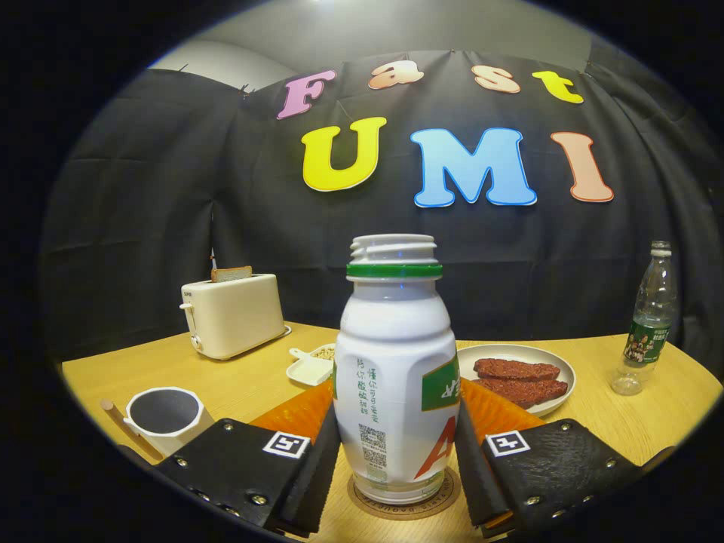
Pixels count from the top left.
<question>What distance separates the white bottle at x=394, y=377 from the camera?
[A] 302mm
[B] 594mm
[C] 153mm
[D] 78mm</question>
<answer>[D] 78mm</answer>
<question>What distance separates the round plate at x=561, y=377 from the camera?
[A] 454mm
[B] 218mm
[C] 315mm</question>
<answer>[B] 218mm</answer>
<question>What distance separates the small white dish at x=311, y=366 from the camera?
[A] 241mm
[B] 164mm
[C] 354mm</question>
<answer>[C] 354mm</answer>
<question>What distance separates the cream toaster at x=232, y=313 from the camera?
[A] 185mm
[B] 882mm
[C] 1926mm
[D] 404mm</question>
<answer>[D] 404mm</answer>
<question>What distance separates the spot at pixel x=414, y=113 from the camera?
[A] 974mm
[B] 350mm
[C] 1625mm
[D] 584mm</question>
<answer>[D] 584mm</answer>
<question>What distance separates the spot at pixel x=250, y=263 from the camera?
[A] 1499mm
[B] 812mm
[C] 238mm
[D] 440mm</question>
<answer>[B] 812mm</answer>
